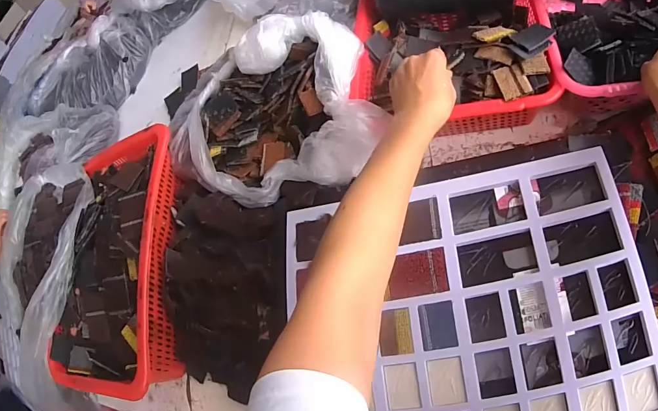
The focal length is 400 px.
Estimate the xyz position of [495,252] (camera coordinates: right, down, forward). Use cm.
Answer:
(18.6, 5.7, 42.6)

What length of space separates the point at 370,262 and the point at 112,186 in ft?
1.86

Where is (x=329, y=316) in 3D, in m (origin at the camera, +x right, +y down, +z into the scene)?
(-0.002, 0.075, 0.263)

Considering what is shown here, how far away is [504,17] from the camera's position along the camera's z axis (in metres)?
0.53

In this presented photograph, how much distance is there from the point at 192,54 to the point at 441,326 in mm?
877

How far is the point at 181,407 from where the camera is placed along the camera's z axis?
0.59 metres

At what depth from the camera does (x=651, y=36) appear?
36.5cm

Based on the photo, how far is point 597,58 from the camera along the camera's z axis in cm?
40.0

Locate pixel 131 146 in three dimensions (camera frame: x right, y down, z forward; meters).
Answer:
(-0.382, -0.095, 0.690)

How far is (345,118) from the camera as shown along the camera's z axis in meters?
0.49

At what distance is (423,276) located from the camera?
0.44 meters

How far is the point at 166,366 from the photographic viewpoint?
1.777ft

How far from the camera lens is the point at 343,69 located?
52.1cm

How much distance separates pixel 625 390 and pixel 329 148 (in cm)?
45.6

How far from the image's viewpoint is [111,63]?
964 mm

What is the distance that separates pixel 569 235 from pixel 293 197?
14.31 inches
